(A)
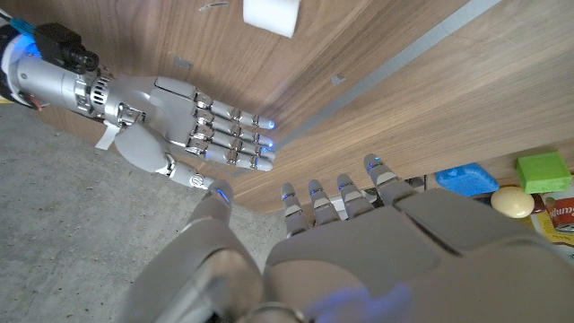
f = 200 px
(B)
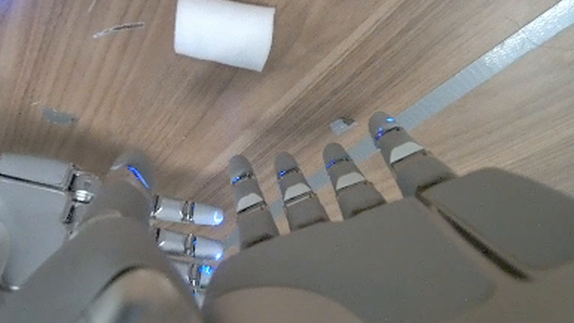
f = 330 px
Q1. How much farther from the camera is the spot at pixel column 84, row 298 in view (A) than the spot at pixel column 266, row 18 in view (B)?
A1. 367 millimetres.

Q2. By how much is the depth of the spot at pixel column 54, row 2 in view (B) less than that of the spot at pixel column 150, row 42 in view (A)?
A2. 98 millimetres.

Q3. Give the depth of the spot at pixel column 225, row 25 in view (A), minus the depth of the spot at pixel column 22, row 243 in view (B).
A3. 54 millimetres.

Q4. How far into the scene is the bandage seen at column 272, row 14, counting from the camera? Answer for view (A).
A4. ~198 millimetres.

